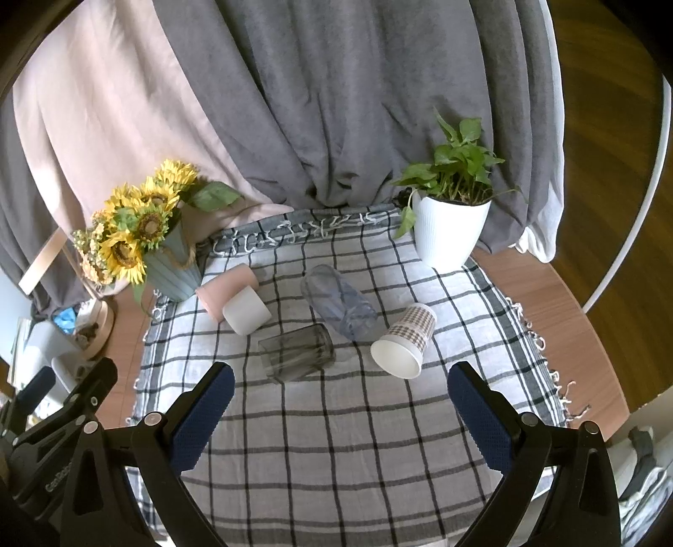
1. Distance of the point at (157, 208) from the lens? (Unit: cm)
32.0
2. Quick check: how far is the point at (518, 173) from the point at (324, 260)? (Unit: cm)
41.4
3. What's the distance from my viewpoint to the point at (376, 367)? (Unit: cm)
35.8
